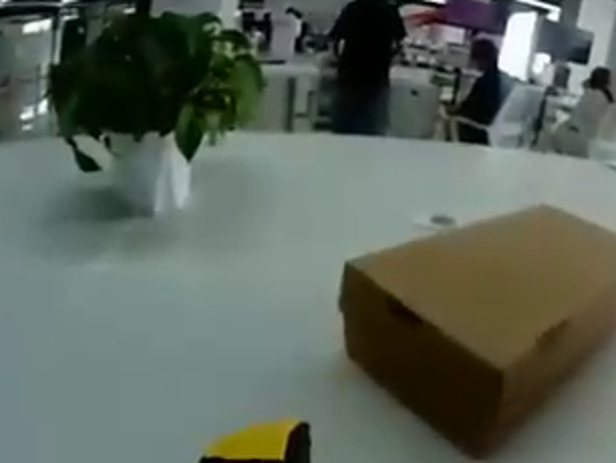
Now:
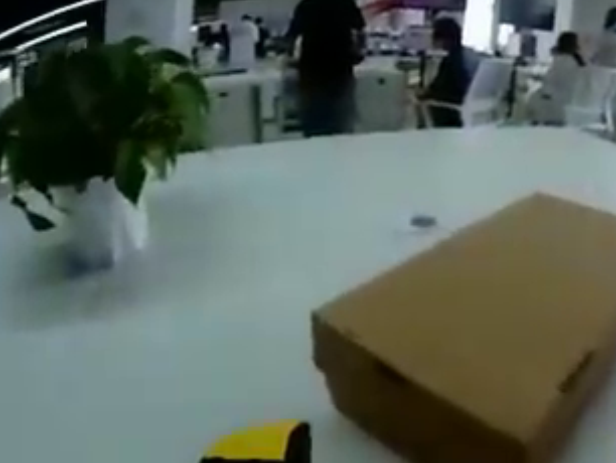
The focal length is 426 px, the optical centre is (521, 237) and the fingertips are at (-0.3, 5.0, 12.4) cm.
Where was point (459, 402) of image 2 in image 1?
[456, 337]
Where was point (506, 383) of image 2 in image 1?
[496, 330]
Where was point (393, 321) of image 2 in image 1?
[410, 275]
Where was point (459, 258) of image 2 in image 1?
[471, 241]
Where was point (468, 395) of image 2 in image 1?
[464, 333]
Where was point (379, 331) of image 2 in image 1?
[397, 280]
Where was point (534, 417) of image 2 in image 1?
[515, 353]
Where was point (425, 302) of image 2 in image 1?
[438, 267]
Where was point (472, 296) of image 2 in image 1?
[477, 268]
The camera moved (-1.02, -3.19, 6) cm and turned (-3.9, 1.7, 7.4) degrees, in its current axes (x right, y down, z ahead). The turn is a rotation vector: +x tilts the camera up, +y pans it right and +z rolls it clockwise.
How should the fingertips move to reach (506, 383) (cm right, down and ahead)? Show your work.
Same point in image 1: (496, 330)
Lens distortion: small
Without the rotation = (496, 330) rotated by (3.9, -1.7, -7.4) degrees = (494, 303)
Shift in y = 303 − 383 = -80 px
Pixels from centre = 303 − 237 = 66 px
Depth = (focal length × move down − pixels from centre × move ahead) / shift = (426 × (-3.19) − 66 × 6) / (-80) = (-1358.94 − 396) / (-80) = -1754.94 / (-80) = 21.9 cm
Right of the camera ≈ -0.8 cm
Down from the camera ≈ 7.9 cm
From the fingertips = (right, down, depth) − fingertips = (-0.8, 7.9, 21.9) − (-0.3, 5.0, 12.4) = (-0.5, 2.9, 9.5) cm
Between the fingers? no
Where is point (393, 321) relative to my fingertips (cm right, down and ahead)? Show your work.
Same point in image 1: (410, 275)
Lens distortion: small
Without the rotation = (410, 275) rotated by (3.9, -1.7, -7.4) degrees = (401, 261)
Shift in y = 261 − 321 = -60 px
Pixels from centre = 261 − 237 = 24 px
Depth = (focal length × move down − pixels from centre × move ahead) / shift = (426 × (-3.19) − 24 × 6) / (-60) = (-1358.94 − 144) / (-60) = -1502.94 / (-60) = 25.0 cm
Right of the camera ≈ -7.8 cm
Down from the camera ≈ 5.1 cm
From the fingertips = (right, down, depth) − fingertips = (-7.8, 5.1, 25.0) − (-0.3, 5.0, 12.4) = (-7.5, 0.1, 12.6) cm
Between the fingers? no
